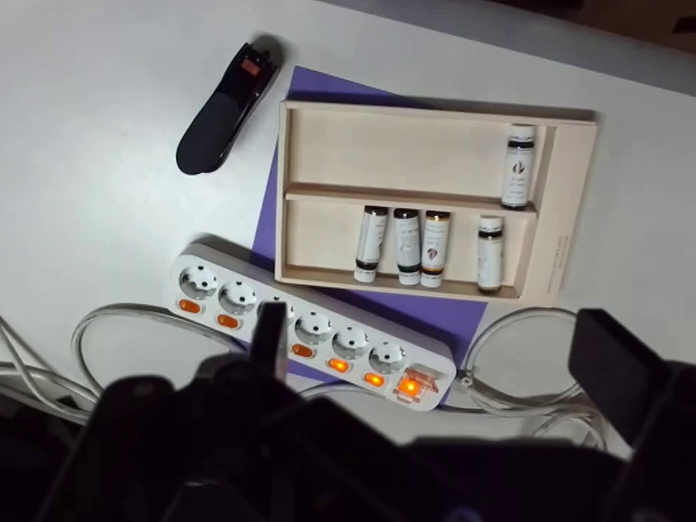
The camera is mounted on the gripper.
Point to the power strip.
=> (310, 329)
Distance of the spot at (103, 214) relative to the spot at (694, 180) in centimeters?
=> I'd say 59.4 centimeters.
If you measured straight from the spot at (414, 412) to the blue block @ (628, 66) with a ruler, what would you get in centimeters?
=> I don't see the blue block anywhere in the frame.
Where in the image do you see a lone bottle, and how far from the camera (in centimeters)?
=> (518, 170), 50.0 centimeters
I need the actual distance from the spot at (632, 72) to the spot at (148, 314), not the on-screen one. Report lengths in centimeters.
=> Looks like 54.0 centimeters.
